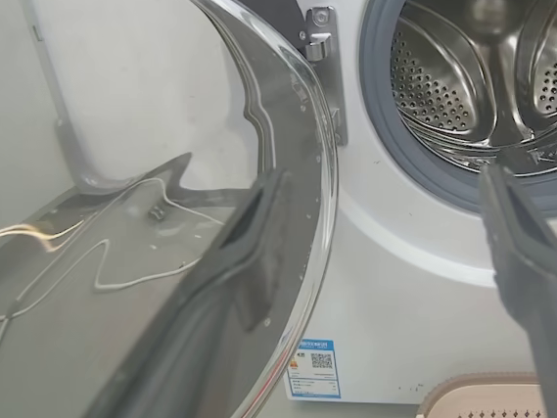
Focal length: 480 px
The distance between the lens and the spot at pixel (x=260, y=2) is 0.357m.
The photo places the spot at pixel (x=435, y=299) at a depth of 0.560m.
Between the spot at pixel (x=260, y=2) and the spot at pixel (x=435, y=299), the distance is 0.387m.
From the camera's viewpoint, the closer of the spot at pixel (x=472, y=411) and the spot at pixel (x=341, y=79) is the spot at pixel (x=341, y=79).
